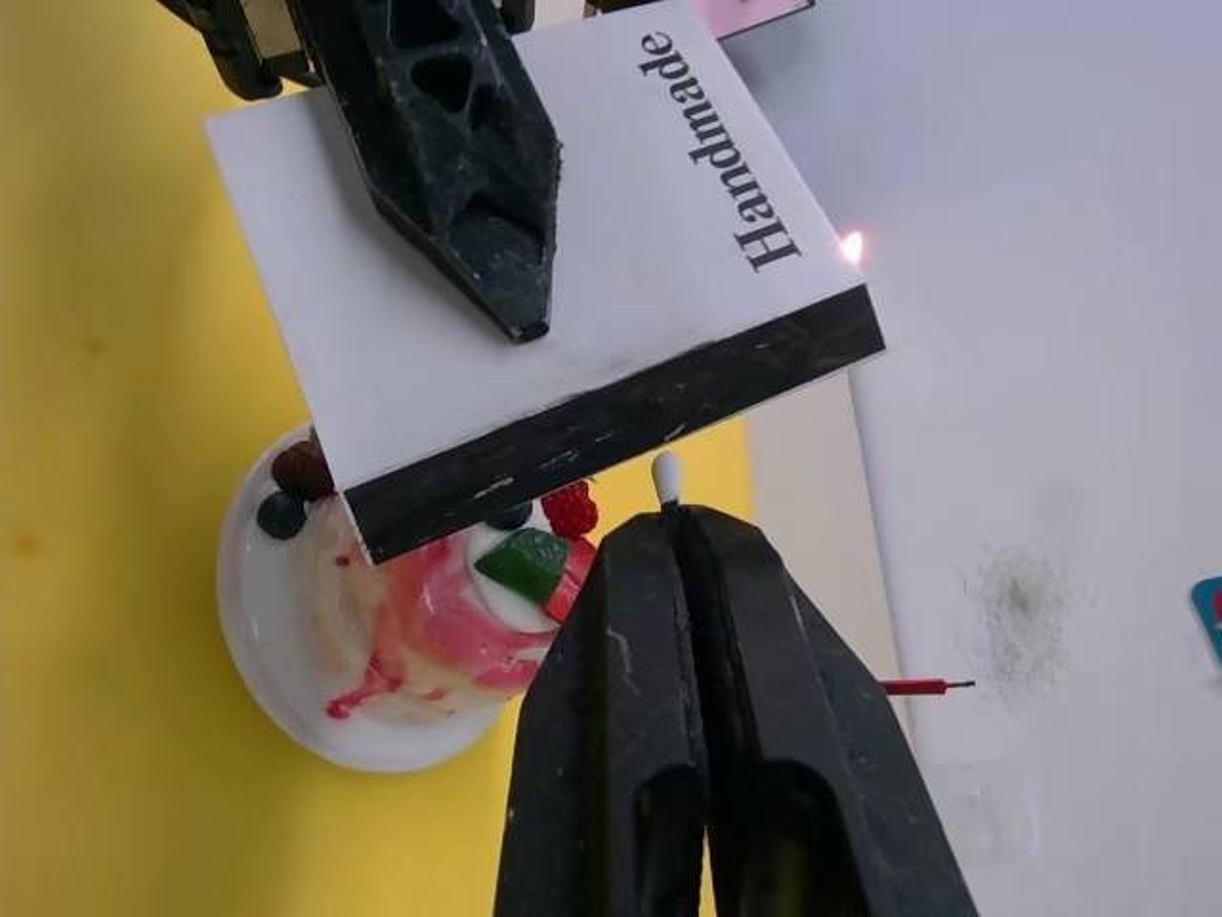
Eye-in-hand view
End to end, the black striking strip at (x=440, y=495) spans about 8.4 centimetres.
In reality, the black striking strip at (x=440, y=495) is 1.1 centimetres wide.
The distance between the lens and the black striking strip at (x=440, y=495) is 10.5 centimetres.
